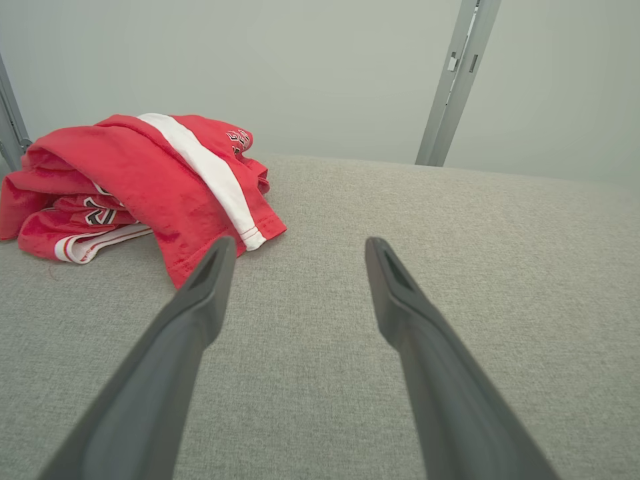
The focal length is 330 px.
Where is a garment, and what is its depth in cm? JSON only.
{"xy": [128, 177], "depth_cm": 24.4}
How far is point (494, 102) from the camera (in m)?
0.728
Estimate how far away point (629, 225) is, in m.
0.381
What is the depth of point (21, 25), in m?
0.658
